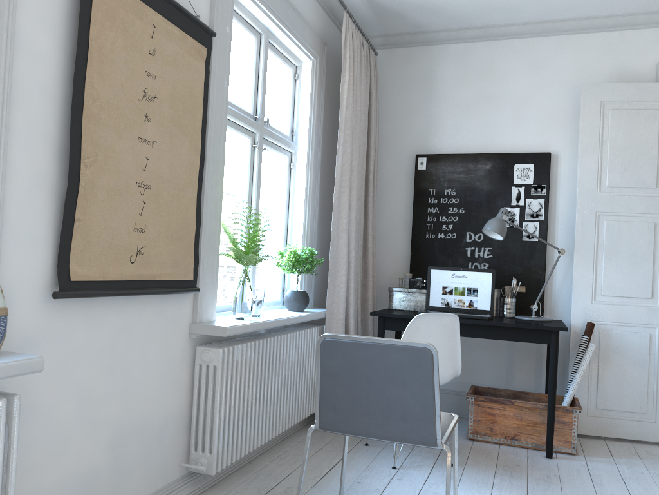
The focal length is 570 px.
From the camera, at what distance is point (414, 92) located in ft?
14.3

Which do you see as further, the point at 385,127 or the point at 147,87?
the point at 385,127

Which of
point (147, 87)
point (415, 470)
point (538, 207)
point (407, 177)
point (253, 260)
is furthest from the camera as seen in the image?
point (407, 177)

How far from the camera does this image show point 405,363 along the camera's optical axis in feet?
6.26

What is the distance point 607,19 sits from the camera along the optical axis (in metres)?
3.85

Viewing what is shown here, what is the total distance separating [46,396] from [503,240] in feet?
10.4

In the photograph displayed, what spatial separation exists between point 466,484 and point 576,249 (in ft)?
5.92

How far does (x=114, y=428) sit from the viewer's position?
2.05 meters

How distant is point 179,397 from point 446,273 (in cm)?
208

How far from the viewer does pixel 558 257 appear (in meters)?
3.80

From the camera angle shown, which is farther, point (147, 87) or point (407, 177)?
point (407, 177)

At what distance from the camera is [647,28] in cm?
385

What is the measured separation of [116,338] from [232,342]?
0.72 m

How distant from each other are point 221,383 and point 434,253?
86.4 inches

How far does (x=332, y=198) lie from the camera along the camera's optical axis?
417 centimetres

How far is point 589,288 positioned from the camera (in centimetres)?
376

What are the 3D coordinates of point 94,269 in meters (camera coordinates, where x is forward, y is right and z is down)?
(1.88, -0.78, 0.04)

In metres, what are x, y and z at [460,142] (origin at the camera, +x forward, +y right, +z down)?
(4.23, 0.97, -0.85)

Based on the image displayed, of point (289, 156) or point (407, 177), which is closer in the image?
point (289, 156)

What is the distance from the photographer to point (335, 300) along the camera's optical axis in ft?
12.0

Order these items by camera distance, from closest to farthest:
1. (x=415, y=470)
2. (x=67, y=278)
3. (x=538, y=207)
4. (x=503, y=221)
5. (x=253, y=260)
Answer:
(x=67, y=278), (x=253, y=260), (x=415, y=470), (x=503, y=221), (x=538, y=207)

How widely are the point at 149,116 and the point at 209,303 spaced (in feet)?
2.91

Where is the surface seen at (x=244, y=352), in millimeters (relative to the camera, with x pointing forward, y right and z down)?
(2664, -395, 439)
